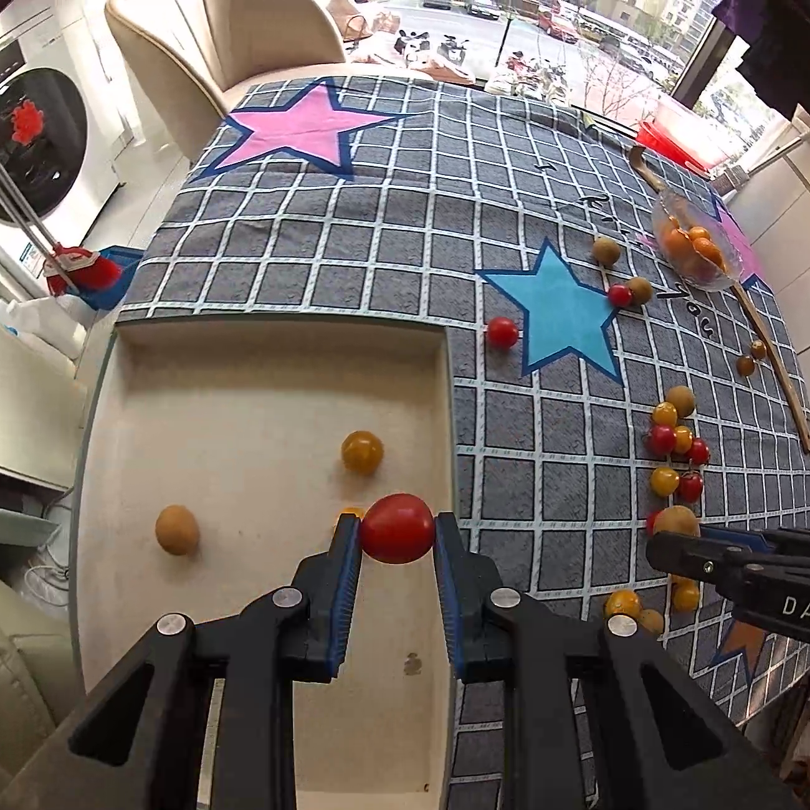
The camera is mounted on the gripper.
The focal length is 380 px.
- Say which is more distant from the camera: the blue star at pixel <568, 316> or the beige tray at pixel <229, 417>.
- the blue star
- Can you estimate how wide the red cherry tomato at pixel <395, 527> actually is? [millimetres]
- 23 mm
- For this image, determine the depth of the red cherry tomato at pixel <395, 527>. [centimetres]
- 11.1 cm
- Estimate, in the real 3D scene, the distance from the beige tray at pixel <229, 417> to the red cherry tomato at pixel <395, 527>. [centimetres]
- 14.6 cm
